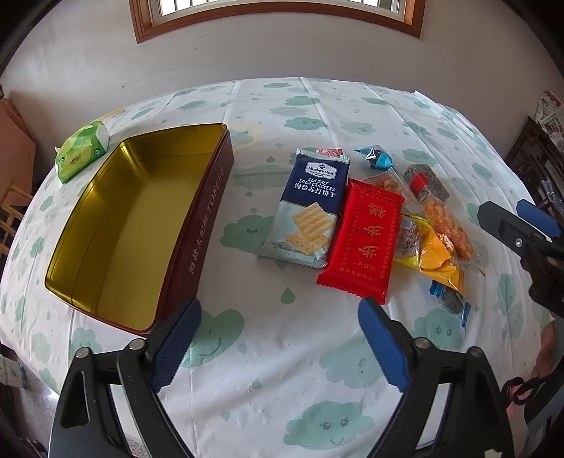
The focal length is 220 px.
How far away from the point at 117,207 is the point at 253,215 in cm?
19.5

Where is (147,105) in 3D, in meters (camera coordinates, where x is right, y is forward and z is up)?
(-0.368, 0.429, 0.370)

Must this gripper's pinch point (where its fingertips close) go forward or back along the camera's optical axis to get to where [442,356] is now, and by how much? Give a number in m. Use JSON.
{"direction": "back", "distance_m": 0.074}

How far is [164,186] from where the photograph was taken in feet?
0.810

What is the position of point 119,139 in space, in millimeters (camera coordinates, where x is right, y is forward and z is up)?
(-351, 340, 219)

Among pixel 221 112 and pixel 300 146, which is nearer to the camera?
pixel 300 146

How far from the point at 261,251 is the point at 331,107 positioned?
0.332m

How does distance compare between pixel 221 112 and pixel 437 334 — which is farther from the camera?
pixel 221 112

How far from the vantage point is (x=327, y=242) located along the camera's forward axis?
0.180 m

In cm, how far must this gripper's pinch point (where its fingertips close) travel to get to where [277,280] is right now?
5.4

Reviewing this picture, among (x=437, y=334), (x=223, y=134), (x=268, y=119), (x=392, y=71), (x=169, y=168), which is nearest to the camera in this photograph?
(x=437, y=334)

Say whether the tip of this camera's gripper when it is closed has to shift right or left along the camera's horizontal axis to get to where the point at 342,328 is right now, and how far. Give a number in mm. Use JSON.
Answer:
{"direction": "right", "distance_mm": 50}

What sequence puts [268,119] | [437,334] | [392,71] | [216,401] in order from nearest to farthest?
[216,401], [437,334], [268,119], [392,71]

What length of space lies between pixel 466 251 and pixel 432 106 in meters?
0.539

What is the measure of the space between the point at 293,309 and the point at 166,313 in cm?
9.9

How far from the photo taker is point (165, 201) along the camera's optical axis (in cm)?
23.4

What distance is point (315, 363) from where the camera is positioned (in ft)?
0.484

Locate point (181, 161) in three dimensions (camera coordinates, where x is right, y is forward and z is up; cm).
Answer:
(-14.0, 27.1, 11.1)

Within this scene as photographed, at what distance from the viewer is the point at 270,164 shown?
10.32 inches

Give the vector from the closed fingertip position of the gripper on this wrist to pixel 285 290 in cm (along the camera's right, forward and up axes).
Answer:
(0.5, 4.9, -0.8)

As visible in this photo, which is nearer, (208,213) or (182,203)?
(208,213)

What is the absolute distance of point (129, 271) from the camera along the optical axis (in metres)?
0.187

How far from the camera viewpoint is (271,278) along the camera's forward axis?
18.5 centimetres

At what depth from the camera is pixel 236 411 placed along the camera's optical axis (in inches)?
4.98

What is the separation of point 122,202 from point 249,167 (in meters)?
0.184

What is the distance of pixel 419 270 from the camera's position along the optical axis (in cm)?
18.5

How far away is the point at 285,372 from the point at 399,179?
0.778ft
